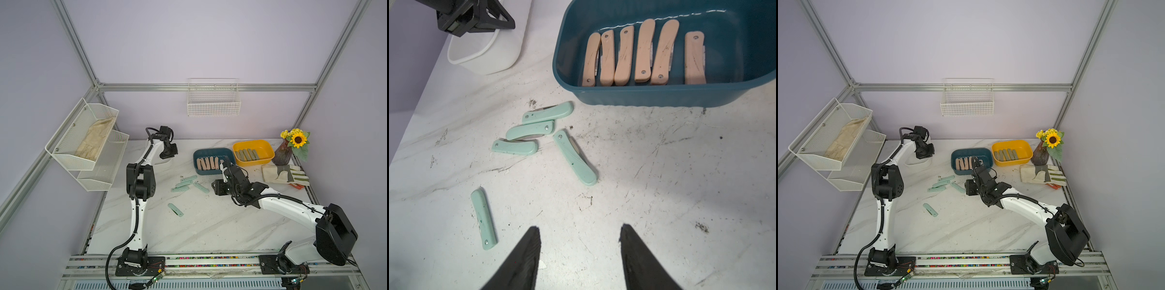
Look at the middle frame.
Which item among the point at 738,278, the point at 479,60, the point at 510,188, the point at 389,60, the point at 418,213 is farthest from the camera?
the point at 389,60

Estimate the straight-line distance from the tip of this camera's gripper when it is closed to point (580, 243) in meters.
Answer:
0.14

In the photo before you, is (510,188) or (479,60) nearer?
(510,188)

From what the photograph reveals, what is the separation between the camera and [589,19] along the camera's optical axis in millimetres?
273

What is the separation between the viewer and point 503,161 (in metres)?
0.29

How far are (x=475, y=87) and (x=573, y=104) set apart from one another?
0.26m

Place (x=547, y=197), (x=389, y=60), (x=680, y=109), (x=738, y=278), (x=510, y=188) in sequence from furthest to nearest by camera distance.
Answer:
(x=389, y=60) → (x=510, y=188) → (x=547, y=197) → (x=680, y=109) → (x=738, y=278)

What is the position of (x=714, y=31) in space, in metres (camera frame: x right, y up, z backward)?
(0.181, 0.145, -0.226)

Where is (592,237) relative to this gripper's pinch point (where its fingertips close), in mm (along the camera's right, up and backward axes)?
(15, -62, -118)

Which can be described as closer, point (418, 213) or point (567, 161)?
point (567, 161)

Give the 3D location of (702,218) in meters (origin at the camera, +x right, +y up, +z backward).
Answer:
(0.132, -0.075, -0.184)

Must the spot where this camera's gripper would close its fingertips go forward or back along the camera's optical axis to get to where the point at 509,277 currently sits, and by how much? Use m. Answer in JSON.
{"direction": "back", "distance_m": 0.035}

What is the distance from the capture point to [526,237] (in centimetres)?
8.3

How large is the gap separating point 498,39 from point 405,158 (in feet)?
1.25

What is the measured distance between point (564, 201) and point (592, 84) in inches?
6.82

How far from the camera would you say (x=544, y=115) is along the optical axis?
0.28 metres

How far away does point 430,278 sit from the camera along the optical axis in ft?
0.92

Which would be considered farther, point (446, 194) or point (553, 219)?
point (446, 194)

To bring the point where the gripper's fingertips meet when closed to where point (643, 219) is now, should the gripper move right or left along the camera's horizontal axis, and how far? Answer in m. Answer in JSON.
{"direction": "right", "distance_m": 0.076}

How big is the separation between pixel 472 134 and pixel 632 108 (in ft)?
1.07

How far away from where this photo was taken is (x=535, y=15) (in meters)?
0.37

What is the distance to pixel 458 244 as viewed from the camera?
0.918 ft

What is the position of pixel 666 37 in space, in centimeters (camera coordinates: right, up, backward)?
(12.1, 14.5, -23.8)

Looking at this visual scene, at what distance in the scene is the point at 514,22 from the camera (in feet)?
0.95

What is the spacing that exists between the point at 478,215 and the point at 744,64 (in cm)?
42.4

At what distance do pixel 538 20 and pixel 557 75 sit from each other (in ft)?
0.79

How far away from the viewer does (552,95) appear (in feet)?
0.97
